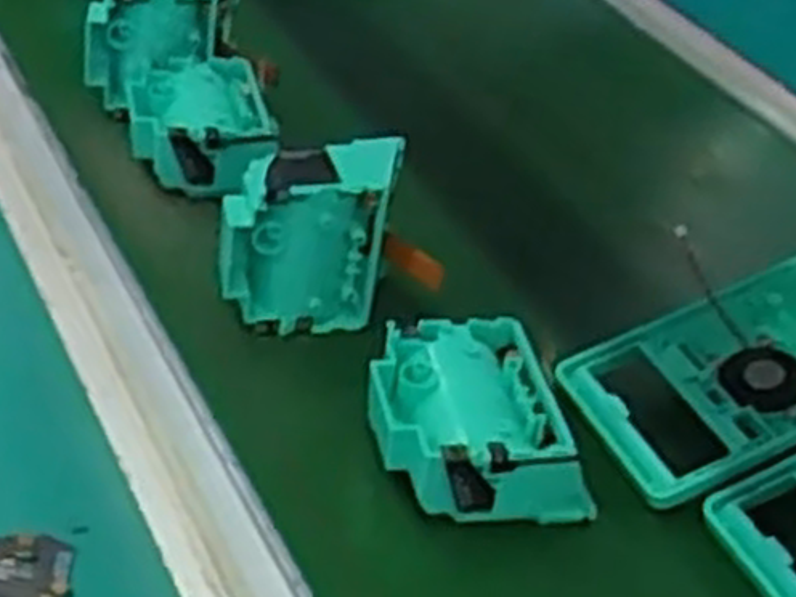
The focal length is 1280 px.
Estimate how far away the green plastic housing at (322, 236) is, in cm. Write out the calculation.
Opposite edges: (322, 147), (322, 334)
Physical size ≈ 8.0 cm
Size in pixels = 334 - 147 = 187 px
Depth = focal length · physical size / size in pixels = 1280 · 8.0 / 187 = 54.8 cm
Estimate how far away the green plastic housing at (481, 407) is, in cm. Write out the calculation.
Opposite edges: (368, 423), (567, 423)
Physical size ≈ 7.5 cm
Size in pixels = 567 - 368 = 199 px
Depth = focal length · physical size / size in pixels = 1280 · 7.5 / 199 = 48.2 cm
